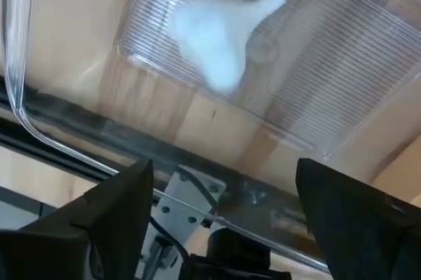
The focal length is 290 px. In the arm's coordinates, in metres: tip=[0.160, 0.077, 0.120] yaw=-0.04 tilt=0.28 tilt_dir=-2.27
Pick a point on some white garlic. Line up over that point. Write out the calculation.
White garlic: pixel (218, 30)
Where the gripper would land: (242, 56)
Gap right in the image: about -0.019 m
Gap up in the image: about 0.019 m
Image right, in the arm's axes = (cos(yaw), sin(yaw)) = (cos(-0.04), sin(-0.04)) = (0.999, -0.040)
Image up, in the arm's axes = (-sin(yaw), cos(yaw)) = (0.040, 0.999)
Move = gap right * image right + gap up * image up = -0.019 * (0.999, -0.040) + 0.019 * (0.040, 0.999) = (-0.018, 0.020) m
Target = tip + move = (0.160, 0.077) + (-0.018, 0.020) = (0.142, 0.097) m
Distance to move = sqrt((-0.018)^2 + 0.020^2) = 0.027 m
Lined up to begin with (within 0.02 m)? 0.027 >= 0.02, so no
